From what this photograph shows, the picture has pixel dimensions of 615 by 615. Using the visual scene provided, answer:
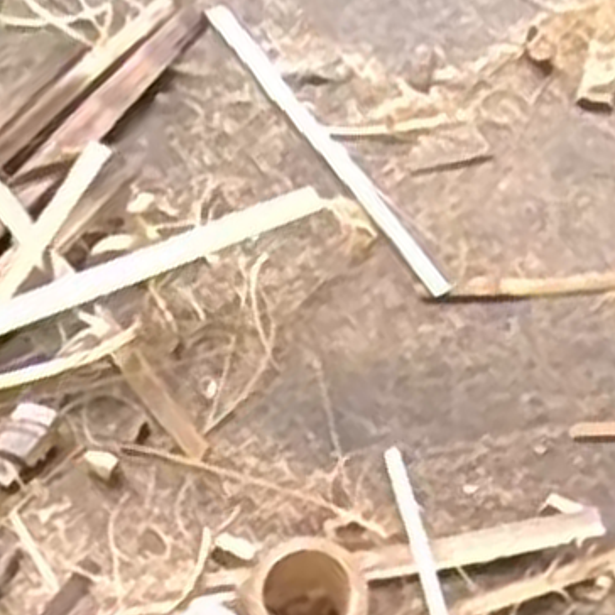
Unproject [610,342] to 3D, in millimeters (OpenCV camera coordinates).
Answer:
(203, 24, 896)

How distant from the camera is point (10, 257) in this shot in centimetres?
87.3

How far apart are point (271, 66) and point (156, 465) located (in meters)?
0.378

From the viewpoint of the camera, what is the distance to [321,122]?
1013mm

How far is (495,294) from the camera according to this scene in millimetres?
919

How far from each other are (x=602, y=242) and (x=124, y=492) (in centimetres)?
39.4

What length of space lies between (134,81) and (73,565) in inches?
15.88

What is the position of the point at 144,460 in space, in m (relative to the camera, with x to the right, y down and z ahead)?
(-0.100, 0.094, 0.810)

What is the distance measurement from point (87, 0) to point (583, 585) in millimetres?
605

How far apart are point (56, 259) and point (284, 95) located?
0.254 m

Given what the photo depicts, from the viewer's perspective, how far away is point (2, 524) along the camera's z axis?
0.768m

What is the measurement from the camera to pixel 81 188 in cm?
88.8

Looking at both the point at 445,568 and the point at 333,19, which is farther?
the point at 333,19

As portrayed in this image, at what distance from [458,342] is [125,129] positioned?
29.8 cm

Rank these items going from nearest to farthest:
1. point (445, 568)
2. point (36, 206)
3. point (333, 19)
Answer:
1. point (445, 568)
2. point (36, 206)
3. point (333, 19)

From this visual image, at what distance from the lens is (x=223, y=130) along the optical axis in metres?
1.002

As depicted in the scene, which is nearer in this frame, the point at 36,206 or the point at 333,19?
the point at 36,206

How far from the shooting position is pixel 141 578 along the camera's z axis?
2.432 feet

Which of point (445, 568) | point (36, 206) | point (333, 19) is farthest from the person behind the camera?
point (333, 19)

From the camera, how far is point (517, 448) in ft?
2.754

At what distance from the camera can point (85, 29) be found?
104.7 centimetres

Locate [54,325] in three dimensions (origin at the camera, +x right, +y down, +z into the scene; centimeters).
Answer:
(-15.9, 1.1, 83.6)
